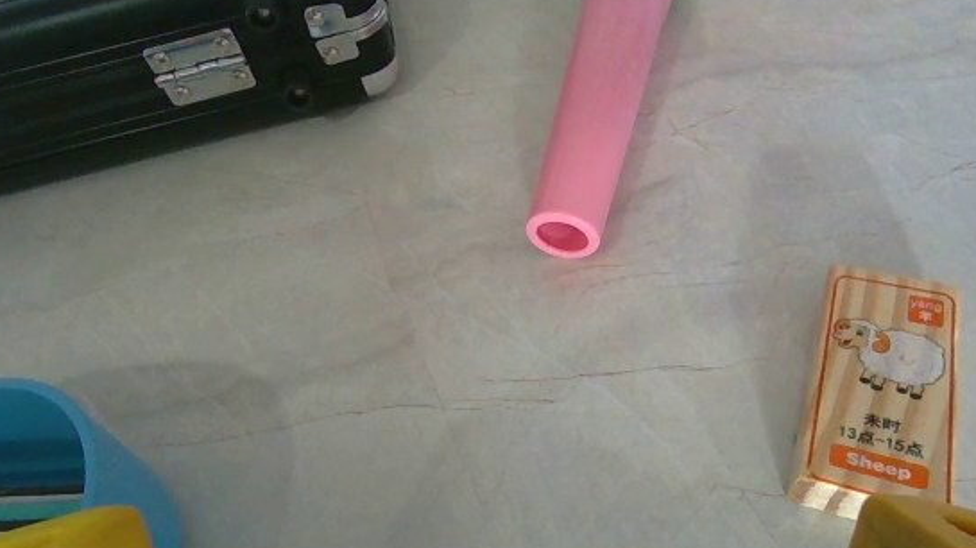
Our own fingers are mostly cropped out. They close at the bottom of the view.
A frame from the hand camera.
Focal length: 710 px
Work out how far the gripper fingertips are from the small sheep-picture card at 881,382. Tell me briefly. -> I estimate 0.108 m.
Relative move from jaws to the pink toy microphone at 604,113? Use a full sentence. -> Travel 0.033 m to the right, 0.023 m up and 0.145 m forward.
